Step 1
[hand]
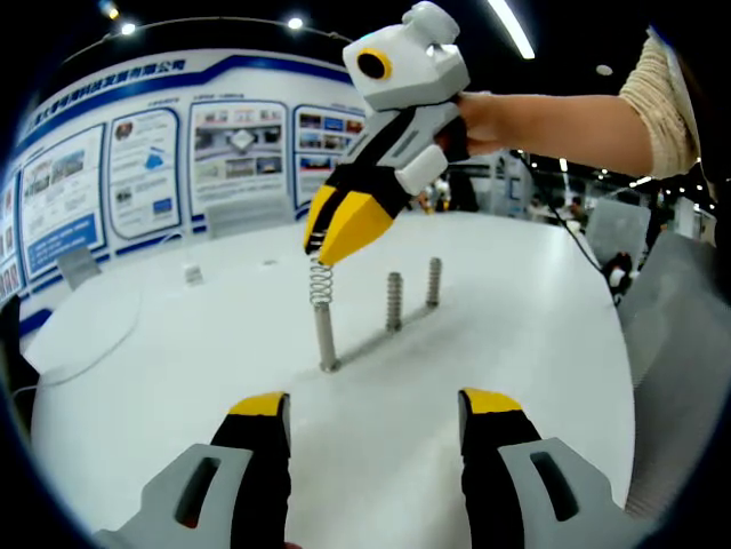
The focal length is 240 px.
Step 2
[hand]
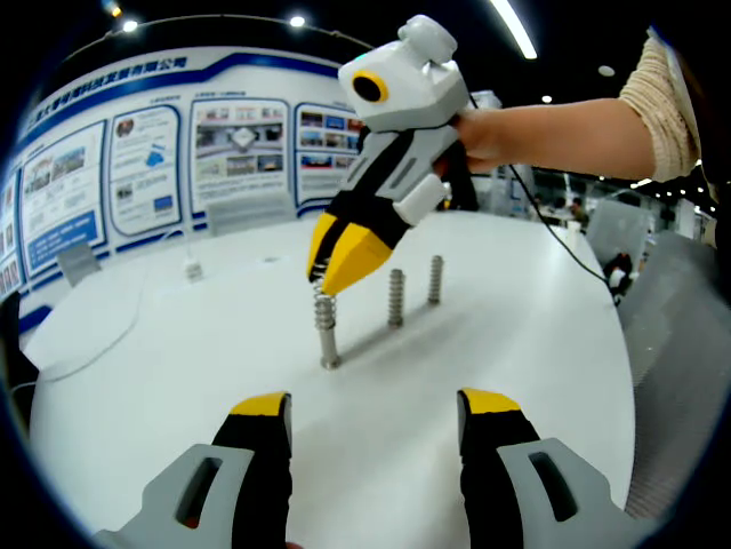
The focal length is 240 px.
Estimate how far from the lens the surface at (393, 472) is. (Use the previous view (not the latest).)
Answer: Close to 4.1 in.
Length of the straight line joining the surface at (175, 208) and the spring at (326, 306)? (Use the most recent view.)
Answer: Looks like 82.6 in.
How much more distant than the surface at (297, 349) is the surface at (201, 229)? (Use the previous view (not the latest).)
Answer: Roughly 56.9 in farther from the camera.
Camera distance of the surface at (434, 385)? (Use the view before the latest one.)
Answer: The camera is 6.6 in from the surface at (434, 385).
